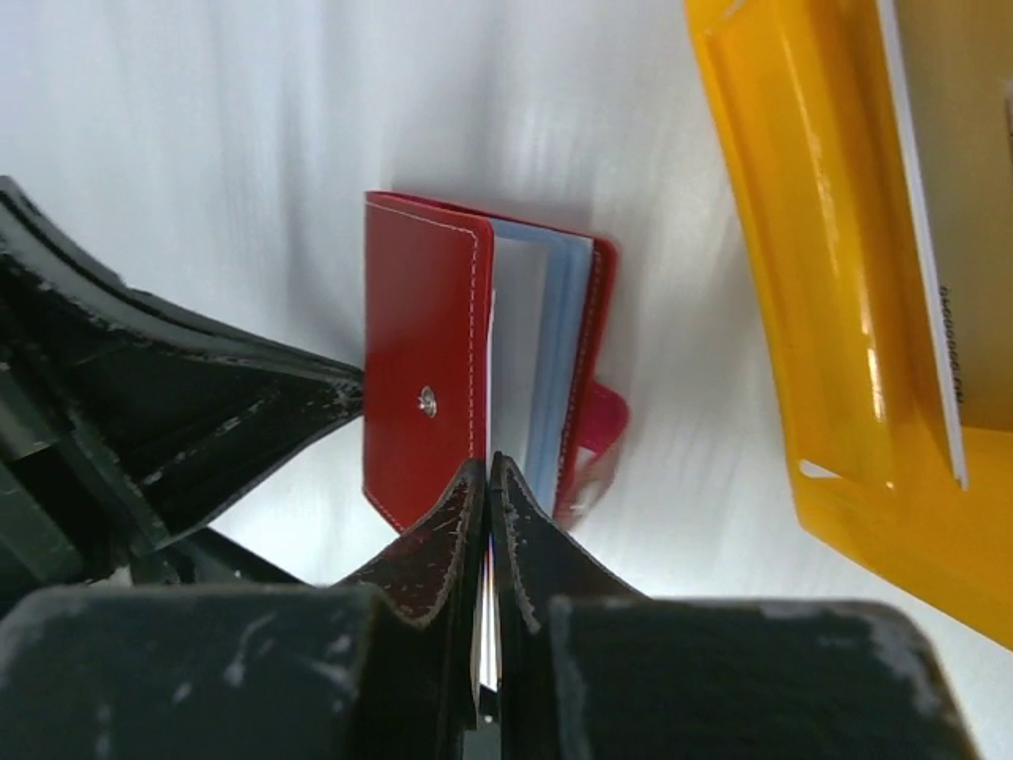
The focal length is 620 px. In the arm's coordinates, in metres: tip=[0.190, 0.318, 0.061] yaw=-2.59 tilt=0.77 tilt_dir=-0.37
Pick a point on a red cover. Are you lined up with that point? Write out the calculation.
Red cover: at (428, 246)
Going straight down, the gripper lands at: (551, 428)
Offset right in the image ~ -0.030 m
Offset up in the image ~ 0.050 m
Image right, in the arm's axes = (cos(yaw), sin(yaw)) = (cos(-2.59), sin(-2.59)) = (-0.852, -0.524)
Image up, in the arm's axes = (-sin(yaw), cos(yaw)) = (0.524, -0.852)
Move = offset right * image right + offset up * image up = -0.030 * (-0.852, -0.524) + 0.050 * (0.524, -0.852) = (0.052, -0.027) m
New position = tip + move = (0.190, 0.318) + (0.052, -0.027) = (0.242, 0.291) m
Distance to move = sqrt(0.052**2 + (-0.027)**2) = 0.059 m
Lined up (within 0.02 m)? 0.059 >= 0.02, so no
